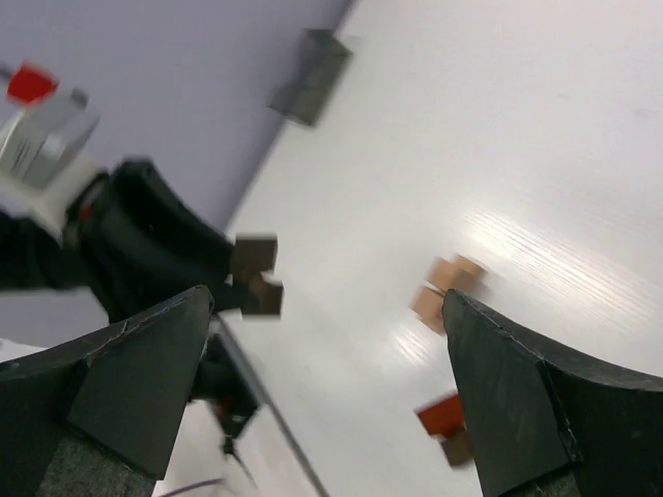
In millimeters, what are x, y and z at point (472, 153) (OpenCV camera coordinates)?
(170, -118, 518)

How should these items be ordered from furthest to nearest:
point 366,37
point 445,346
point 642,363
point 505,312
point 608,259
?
point 366,37 → point 445,346 → point 505,312 → point 608,259 → point 642,363

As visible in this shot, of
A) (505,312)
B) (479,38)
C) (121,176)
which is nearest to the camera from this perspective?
(121,176)

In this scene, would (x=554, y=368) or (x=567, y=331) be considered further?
(x=567, y=331)

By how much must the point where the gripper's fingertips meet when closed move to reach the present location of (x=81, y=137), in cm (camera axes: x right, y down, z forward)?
(-14.1, -8.0, 7.8)

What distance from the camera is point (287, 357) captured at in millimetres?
650

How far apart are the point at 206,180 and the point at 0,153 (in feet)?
2.123

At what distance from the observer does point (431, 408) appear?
1.391 ft

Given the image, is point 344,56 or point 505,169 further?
point 344,56

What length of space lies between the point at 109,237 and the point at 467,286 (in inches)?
13.71

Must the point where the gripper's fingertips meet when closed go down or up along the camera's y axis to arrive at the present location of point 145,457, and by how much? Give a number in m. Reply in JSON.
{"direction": "down", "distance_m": 0.035}

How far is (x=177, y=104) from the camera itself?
0.735 metres

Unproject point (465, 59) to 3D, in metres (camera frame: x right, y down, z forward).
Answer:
(0.179, -0.265, 0.573)

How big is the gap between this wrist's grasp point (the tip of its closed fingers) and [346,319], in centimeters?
44.7

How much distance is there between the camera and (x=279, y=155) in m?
0.852

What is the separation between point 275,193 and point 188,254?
0.548 meters

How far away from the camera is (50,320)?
2.572ft

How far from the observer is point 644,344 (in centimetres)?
34.1

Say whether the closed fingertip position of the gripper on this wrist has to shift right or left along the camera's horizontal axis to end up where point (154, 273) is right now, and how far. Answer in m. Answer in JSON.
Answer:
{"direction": "left", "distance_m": 0.109}

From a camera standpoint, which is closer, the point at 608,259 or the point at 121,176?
the point at 121,176

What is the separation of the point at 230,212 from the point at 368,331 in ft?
1.550

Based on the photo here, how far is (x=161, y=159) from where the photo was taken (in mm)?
764

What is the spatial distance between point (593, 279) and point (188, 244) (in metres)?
0.362

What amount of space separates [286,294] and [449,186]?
33.1 centimetres

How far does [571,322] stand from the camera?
1.264ft

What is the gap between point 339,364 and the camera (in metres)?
0.572

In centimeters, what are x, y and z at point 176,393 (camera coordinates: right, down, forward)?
(-4.9, 4.4, 12.1)
